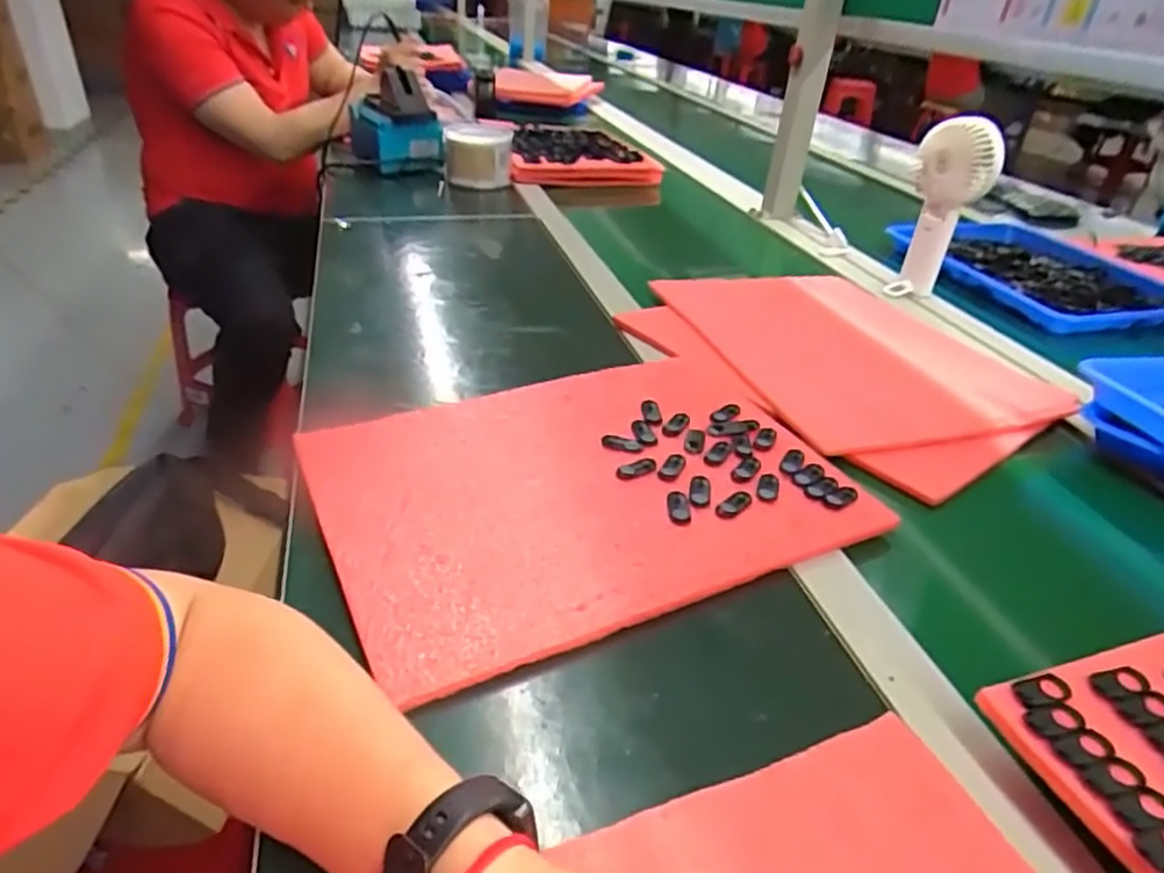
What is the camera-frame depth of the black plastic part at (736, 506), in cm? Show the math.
Edges: (718, 516), (749, 494)
Actual size across the view: about 2.6 cm
Apparent size = sqrt((749 - 718)^2 + (516 - 494)^2) = 38 px
Focal length: about 730 px
Distance from the camera = focal length * actual size / apparent size = 730 * 2.6 / 38 = 49.9 cm
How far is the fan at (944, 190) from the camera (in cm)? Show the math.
Edges: (969, 114), (926, 296)
Actual size across the view: about 22.2 cm
Apparent size = sqrt((969 - 926)^2 + (296 - 114)^2) = 187 px
Distance from the camera = focal length * actual size / apparent size = 730 * 22.2 / 187 = 86.7 cm
